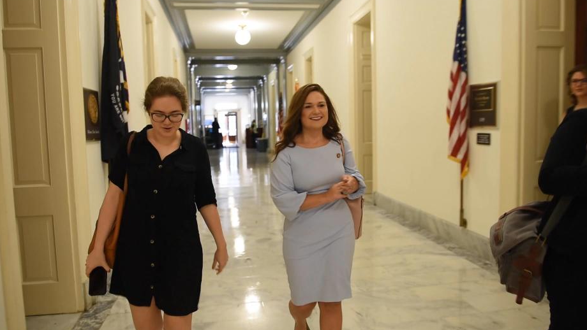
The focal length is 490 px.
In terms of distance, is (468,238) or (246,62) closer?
(468,238)

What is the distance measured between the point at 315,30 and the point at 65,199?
31.3 ft

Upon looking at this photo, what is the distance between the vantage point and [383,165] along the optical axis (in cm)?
755

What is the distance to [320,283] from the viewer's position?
2482mm

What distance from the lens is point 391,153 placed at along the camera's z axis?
723 cm

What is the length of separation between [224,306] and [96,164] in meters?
1.65

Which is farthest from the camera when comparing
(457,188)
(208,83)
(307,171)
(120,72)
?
(208,83)

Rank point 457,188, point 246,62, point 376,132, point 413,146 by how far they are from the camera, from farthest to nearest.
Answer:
point 246,62 → point 376,132 → point 413,146 → point 457,188

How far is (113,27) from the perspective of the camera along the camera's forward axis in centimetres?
439

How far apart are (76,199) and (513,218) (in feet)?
9.57

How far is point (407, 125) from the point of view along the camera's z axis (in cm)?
658

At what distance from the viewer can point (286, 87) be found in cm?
1667

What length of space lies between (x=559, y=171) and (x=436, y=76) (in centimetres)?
413

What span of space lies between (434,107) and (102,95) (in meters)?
3.65

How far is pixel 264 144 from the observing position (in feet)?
75.3

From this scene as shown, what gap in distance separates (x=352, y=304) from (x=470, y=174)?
2.14 meters

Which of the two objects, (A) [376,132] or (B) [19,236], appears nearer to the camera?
(B) [19,236]

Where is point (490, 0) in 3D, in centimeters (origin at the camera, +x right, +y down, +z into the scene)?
(182, -152, 453)

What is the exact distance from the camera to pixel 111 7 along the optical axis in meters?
4.43

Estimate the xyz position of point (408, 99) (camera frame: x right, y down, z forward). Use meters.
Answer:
(1.52, -0.88, 6.53)

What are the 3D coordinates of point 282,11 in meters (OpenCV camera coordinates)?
(-0.24, -3.52, 11.24)

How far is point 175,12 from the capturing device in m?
10.9

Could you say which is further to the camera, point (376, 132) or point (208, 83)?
point (208, 83)
